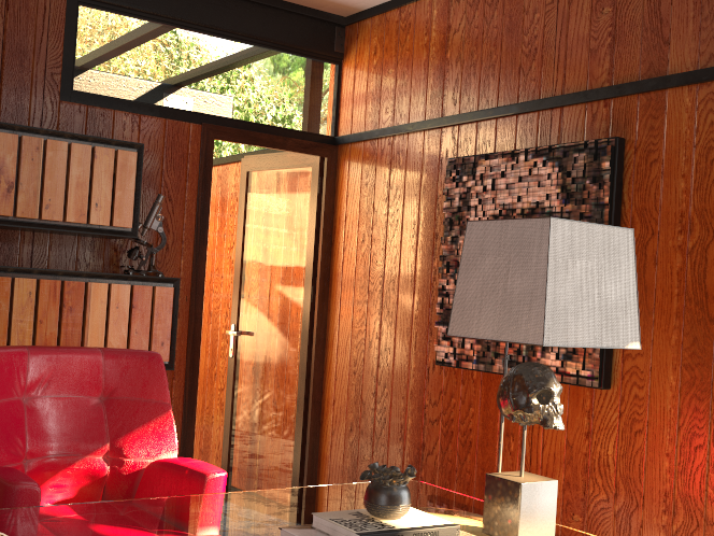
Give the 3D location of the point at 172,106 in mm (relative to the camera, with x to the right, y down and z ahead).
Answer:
(-838, -736, 4364)

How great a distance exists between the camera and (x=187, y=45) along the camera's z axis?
440cm

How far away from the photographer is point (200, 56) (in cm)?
444

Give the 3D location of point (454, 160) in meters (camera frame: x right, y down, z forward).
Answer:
(0.41, -0.45, 3.97)

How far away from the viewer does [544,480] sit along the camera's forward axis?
7.18 feet

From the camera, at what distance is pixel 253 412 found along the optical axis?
5.11 meters

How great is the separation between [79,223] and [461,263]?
207 cm

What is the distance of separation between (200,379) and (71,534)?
156 inches

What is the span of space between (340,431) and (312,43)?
191cm

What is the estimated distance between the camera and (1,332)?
11.9 ft

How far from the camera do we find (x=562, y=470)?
343 centimetres

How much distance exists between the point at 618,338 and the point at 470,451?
1826mm

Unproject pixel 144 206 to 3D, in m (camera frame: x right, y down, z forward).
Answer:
(-0.94, -0.27, 4.27)

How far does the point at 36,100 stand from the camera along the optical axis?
13.1 feet

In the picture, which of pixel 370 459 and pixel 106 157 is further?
pixel 370 459

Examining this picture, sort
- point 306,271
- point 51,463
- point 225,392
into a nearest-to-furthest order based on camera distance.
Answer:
point 51,463, point 306,271, point 225,392

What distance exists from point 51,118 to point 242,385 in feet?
6.04

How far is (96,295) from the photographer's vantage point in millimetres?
3823

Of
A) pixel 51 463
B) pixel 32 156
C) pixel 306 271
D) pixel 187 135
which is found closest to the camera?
pixel 51 463

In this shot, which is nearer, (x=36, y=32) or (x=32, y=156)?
(x=32, y=156)

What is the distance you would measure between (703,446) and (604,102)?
1243mm

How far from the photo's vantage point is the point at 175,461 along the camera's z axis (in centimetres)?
283

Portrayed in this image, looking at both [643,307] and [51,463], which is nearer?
[51,463]
